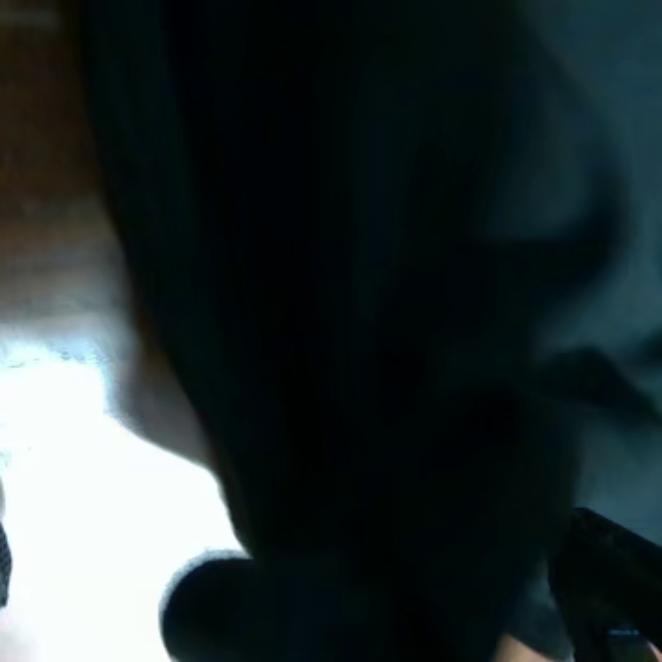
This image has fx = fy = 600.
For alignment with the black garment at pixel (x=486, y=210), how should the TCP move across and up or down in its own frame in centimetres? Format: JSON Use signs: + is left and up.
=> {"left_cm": -4.0, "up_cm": 4.4}
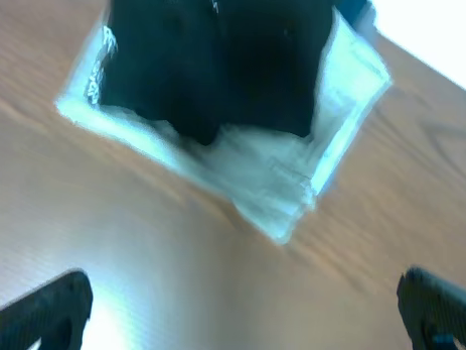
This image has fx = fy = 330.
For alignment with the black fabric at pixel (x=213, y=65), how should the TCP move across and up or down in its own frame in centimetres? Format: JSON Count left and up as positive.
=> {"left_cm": 2.8, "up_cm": 2.9}
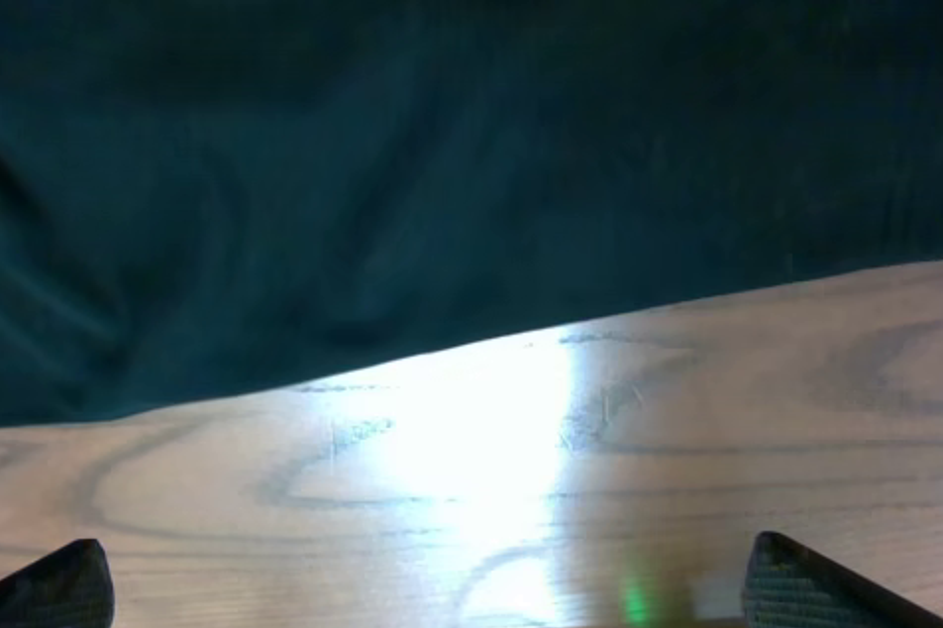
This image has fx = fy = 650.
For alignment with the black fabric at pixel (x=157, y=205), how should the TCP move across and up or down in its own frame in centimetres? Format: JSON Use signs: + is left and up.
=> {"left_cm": 8.3, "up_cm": 3.0}
